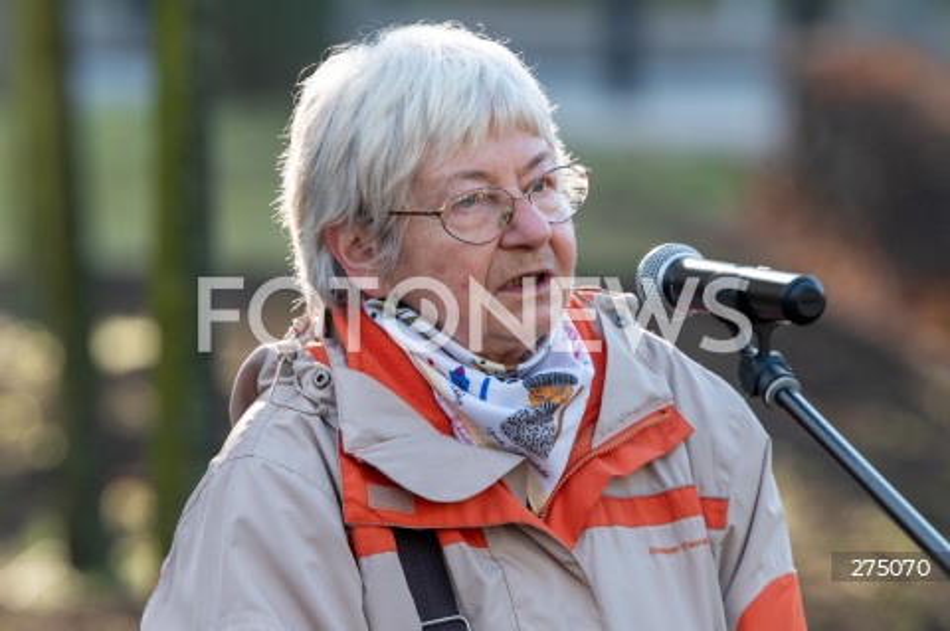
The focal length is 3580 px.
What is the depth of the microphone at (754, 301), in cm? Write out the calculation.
Opposite edges: (637, 266), (823, 312)
Physical size across the line of sight: about 33.6 cm
Apparent size = sqrt((823 - 637)^2 + (312 - 266)^2) = 192 px
Depth = focal length * physical size / apparent size = 3580 * 33.6 / 192 = 626.5 cm
